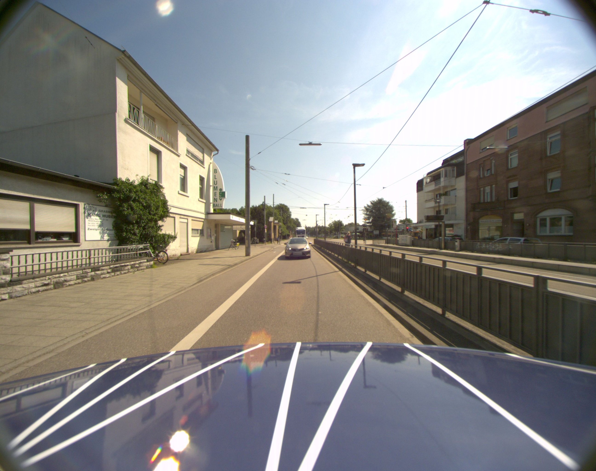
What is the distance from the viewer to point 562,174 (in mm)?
18517

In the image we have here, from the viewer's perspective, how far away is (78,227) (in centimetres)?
811

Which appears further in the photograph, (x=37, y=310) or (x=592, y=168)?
(x=592, y=168)

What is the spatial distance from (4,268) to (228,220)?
51.5 ft

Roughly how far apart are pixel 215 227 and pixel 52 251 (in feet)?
47.5

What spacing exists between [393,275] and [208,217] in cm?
1762

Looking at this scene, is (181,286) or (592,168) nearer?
(181,286)

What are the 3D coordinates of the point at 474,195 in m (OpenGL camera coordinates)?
(23.56, 5.68, -28.21)

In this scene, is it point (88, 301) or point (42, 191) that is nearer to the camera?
point (88, 301)

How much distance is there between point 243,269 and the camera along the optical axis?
10825mm

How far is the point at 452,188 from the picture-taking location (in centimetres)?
3221

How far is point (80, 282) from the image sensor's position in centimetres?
632

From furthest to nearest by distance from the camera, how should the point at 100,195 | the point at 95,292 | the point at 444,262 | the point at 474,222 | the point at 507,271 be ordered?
the point at 474,222 → the point at 444,262 → the point at 507,271 → the point at 100,195 → the point at 95,292

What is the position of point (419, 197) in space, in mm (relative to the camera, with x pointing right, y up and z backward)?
(23605, 7827, -41130)

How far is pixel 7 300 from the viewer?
474cm

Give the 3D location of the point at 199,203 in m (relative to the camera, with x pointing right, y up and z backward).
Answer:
(-8.45, 2.92, -17.75)

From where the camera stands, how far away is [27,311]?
4.52 meters

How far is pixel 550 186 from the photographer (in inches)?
783

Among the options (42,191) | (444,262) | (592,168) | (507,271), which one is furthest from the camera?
(592,168)

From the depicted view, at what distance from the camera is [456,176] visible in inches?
1227

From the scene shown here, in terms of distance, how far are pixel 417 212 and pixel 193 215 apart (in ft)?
133

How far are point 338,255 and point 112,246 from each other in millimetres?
11589

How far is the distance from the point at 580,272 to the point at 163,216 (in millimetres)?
20452
